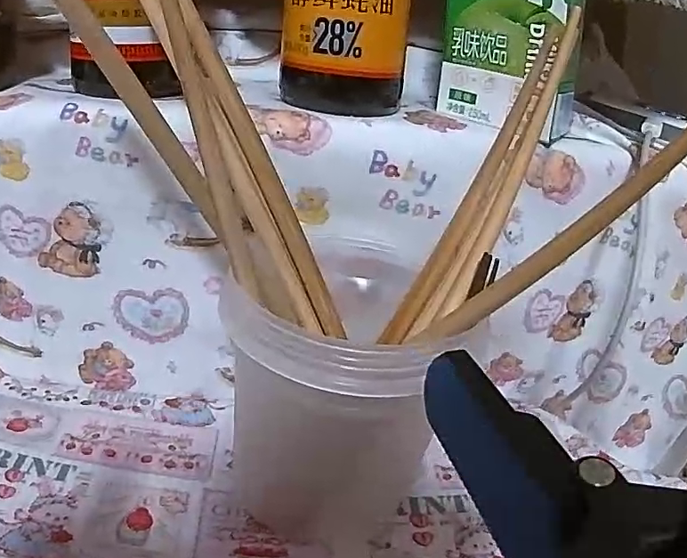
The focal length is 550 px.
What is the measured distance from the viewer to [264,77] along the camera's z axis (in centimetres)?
29.6

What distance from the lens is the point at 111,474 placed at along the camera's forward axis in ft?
0.705

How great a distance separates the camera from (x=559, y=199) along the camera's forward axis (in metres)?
0.254

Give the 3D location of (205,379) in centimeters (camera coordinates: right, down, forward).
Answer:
(-6.8, 5.2, 27.0)

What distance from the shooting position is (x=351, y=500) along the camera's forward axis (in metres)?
0.196

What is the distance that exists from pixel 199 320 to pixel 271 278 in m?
0.066

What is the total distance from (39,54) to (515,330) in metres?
0.306

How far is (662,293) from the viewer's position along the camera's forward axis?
0.298m

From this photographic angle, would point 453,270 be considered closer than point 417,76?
Yes

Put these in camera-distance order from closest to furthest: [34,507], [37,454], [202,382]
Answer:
1. [34,507]
2. [37,454]
3. [202,382]

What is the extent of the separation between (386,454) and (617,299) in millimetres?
179

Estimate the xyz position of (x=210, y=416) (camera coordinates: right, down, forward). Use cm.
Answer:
(-6.3, 7.0, 26.3)

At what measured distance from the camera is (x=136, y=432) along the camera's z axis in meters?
0.242

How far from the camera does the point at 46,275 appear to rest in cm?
22.7

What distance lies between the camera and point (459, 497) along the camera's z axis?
0.783 ft

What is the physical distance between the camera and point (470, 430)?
0.326ft

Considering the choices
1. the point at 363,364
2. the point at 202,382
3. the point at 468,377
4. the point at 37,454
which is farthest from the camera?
the point at 202,382

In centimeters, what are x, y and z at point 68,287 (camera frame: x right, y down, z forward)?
(-12.8, 0.7, 23.3)

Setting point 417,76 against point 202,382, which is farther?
point 417,76

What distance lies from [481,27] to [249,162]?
13.6 cm

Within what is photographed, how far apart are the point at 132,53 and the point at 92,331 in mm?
135

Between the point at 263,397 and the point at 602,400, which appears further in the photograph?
the point at 602,400

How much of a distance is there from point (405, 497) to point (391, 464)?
0.193ft
